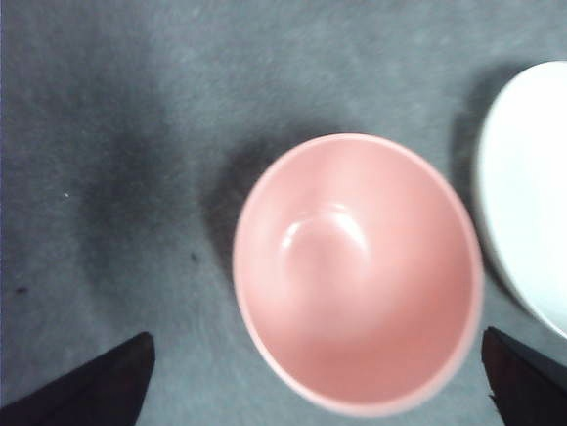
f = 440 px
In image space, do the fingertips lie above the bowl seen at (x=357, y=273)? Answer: no
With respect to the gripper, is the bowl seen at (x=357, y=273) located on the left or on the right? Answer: right
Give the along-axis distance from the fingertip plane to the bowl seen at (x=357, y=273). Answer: 4.7 in
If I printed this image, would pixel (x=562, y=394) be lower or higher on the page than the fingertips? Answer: lower
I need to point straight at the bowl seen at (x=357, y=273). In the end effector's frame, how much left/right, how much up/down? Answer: 0.8 in to the right, 1.4 in down
